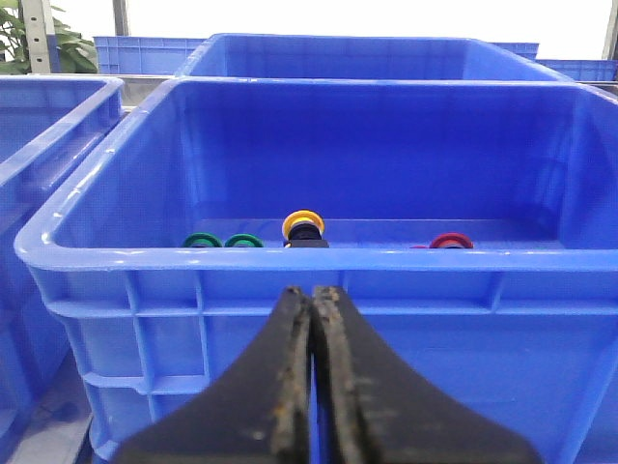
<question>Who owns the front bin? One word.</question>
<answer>Unknown</answer>
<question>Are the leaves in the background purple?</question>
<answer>No, the leaves in the background are green.</answer>
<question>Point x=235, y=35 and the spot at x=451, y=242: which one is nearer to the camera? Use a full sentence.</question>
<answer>Looking at point x=235, y=35 and the spot at x=451, y=242, the camera sits closer to the spot at x=451, y=242.</answer>
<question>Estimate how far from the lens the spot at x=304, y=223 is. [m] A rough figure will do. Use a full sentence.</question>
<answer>In camera coordinates, the spot at x=304, y=223 has a depth of 0.42 metres.</answer>
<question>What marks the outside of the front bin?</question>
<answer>It has raised vertical and horizontal ribs.</answer>
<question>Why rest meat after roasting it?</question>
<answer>Resting lets the juices settle back into the meat so it stays moist when cut.</answer>
